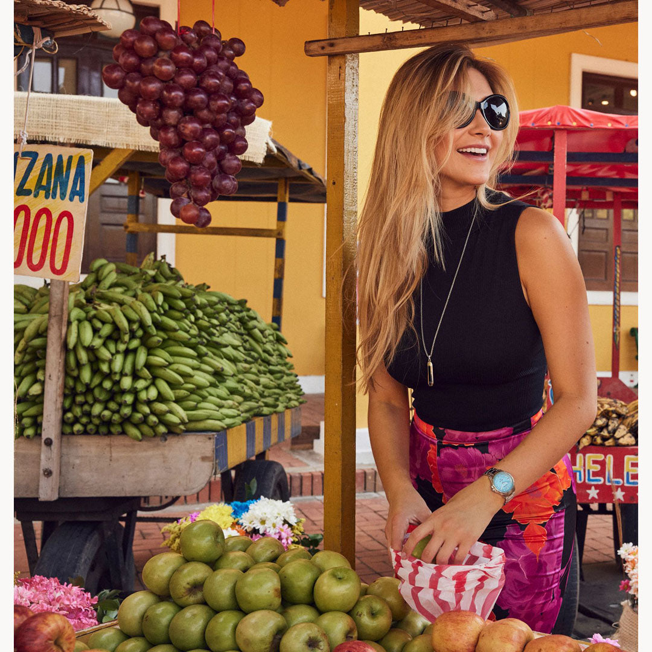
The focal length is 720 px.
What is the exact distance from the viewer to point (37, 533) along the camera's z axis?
4.90 meters

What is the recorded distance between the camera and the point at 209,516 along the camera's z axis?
9.85 feet

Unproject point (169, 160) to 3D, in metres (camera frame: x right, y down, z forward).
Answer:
(-0.44, -0.47, 2.04)

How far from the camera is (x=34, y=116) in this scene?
2.92 metres

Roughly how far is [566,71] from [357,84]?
8229 mm

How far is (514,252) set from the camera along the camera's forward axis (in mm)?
1623

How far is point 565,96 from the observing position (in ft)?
29.9

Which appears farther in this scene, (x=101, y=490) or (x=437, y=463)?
(x=101, y=490)

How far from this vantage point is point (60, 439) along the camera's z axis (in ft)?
9.66

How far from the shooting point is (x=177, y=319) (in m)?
3.47

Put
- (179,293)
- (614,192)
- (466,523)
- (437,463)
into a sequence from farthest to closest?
(614,192)
(179,293)
(437,463)
(466,523)

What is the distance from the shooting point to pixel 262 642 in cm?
127

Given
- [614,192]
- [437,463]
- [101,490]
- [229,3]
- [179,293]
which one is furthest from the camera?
[229,3]

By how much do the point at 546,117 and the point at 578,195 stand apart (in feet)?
8.00

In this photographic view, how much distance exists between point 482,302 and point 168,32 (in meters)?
1.09

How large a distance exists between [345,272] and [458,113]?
49 centimetres

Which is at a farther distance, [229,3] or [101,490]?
[229,3]

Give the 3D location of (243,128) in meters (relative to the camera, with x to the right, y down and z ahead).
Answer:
(-0.25, -0.61, 2.23)

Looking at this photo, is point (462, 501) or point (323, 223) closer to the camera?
point (462, 501)

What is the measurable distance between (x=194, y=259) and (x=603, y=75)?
19.1 ft

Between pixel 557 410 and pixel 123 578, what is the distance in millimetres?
2586

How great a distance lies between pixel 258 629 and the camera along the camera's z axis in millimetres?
1273

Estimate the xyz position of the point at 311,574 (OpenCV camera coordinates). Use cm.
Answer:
(-3, 48, 140)
